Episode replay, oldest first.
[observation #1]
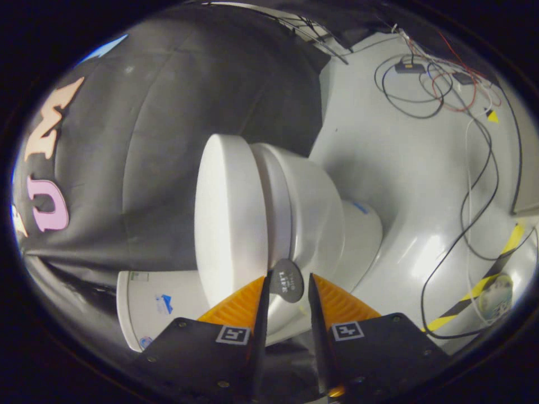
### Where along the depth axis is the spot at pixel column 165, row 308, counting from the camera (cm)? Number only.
36.7

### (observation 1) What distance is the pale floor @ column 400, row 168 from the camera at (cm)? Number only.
31.6

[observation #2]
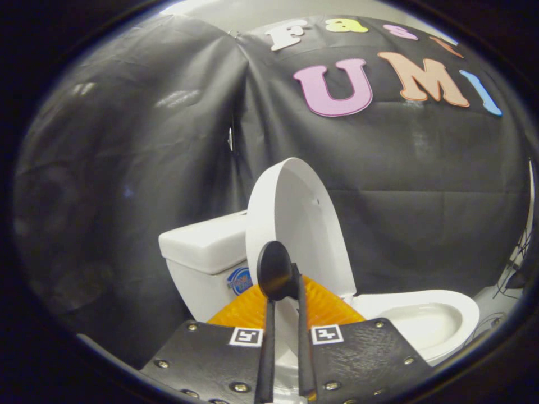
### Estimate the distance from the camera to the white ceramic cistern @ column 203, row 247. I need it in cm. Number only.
15.4

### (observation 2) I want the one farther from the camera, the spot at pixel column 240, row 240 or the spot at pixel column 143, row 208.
spot at pixel column 143, row 208

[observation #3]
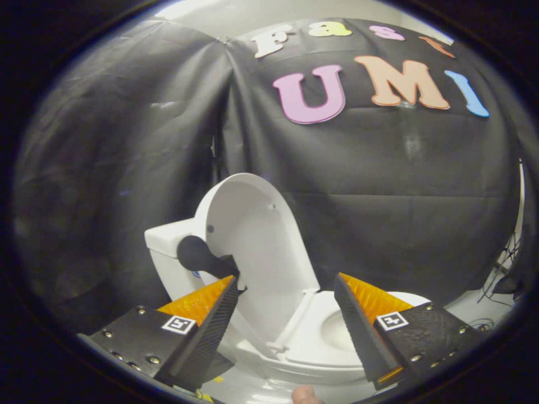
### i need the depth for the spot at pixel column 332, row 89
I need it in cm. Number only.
52.8

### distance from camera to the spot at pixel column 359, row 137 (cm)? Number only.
51.5

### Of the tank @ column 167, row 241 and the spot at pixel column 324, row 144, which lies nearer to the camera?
tank @ column 167, row 241

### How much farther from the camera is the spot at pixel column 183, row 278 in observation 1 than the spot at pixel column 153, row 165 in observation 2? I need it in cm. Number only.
6.7

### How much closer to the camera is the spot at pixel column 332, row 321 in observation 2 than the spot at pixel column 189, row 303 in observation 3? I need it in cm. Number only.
2.2

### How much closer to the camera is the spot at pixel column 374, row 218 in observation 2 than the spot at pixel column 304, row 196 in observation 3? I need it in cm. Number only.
13.3

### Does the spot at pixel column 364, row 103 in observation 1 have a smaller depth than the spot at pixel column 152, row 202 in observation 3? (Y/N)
Y.

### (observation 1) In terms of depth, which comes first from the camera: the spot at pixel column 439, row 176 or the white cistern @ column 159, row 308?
spot at pixel column 439, row 176

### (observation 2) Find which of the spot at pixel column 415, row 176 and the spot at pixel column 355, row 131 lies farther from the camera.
spot at pixel column 355, row 131

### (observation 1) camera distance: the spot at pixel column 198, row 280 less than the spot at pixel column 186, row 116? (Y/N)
N.

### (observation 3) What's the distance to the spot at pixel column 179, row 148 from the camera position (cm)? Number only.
55.2

